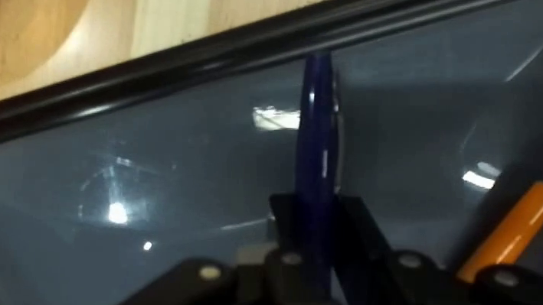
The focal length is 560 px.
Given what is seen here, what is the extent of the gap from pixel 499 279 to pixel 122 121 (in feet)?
0.435

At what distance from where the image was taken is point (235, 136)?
193 mm

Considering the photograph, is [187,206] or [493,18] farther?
[187,206]

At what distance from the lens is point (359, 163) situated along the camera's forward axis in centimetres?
18.8

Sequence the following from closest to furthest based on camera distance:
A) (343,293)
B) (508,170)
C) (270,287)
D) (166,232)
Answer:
(270,287)
(343,293)
(508,170)
(166,232)

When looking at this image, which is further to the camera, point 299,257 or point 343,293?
point 343,293

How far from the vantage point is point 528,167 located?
0.591 feet

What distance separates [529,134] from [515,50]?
2.6 cm

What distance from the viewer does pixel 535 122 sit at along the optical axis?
0.177 meters

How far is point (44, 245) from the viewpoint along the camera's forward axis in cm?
21.3

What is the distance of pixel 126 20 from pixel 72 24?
2.2 cm

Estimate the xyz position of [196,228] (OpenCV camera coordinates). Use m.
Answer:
(-0.027, 0.028, 0.201)

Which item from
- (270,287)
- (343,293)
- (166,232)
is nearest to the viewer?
(270,287)

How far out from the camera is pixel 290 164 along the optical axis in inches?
7.54

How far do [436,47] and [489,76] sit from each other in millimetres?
18

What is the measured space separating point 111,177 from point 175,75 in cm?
4.5

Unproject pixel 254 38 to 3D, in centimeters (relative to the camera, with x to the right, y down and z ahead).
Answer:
(-0.6, -3.8, 18.8)

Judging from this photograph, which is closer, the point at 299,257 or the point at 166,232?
the point at 299,257

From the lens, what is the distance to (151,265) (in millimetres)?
207

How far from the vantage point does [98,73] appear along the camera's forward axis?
20.1 cm

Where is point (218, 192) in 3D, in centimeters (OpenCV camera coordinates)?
(-1.9, 1.4, 19.7)

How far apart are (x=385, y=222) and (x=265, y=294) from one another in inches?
3.21

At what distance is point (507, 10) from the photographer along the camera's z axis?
0.172m
